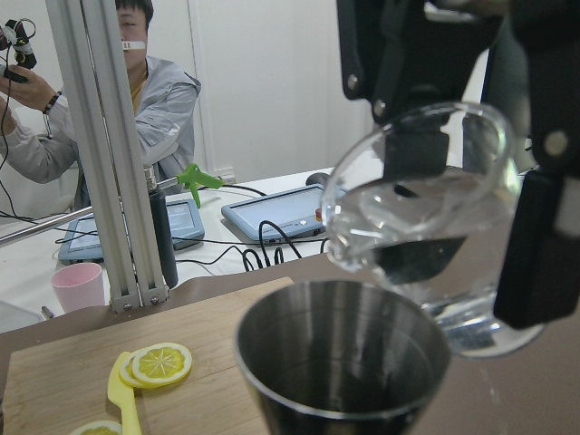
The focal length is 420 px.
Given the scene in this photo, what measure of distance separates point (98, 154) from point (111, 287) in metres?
0.165

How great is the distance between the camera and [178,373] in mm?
401

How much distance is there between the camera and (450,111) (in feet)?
0.491

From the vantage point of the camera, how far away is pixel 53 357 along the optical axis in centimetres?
43.9

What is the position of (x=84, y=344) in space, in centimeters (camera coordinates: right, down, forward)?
(-22.2, 13.5, 45.5)

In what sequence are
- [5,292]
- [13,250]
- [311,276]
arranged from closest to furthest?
[311,276], [5,292], [13,250]

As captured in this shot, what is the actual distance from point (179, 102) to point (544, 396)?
1146mm

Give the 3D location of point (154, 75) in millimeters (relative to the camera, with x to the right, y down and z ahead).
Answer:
(-407, -432, 1261)

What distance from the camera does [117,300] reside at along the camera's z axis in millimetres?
518

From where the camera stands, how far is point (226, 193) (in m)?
1.228

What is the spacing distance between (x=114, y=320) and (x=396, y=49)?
474mm

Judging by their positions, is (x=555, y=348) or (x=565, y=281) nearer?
(x=565, y=281)

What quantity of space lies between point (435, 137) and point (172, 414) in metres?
0.332

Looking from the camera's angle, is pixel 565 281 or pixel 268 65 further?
pixel 268 65

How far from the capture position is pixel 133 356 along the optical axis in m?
0.424

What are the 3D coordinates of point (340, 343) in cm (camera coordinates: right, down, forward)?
(2.2, 5.5, 18.7)

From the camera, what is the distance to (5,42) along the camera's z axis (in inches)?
36.36

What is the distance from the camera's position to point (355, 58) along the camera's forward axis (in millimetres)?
168

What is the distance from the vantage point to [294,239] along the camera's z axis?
0.922 meters

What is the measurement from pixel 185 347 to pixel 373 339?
0.309 meters

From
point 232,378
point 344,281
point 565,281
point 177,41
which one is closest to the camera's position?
point 565,281

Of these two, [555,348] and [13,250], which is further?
[13,250]
